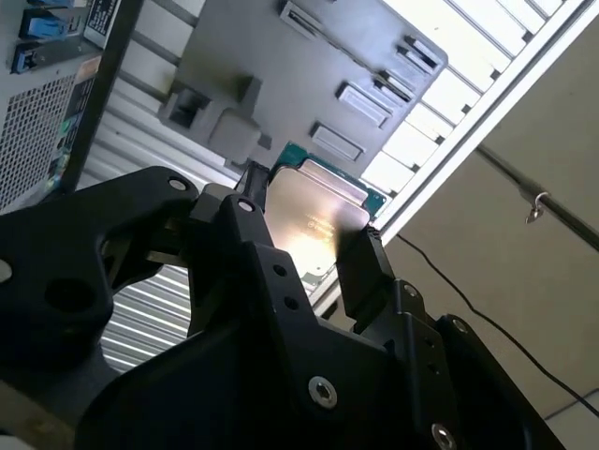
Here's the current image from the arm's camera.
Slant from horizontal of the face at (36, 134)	89 degrees
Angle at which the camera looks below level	57 degrees
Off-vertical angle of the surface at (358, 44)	88 degrees
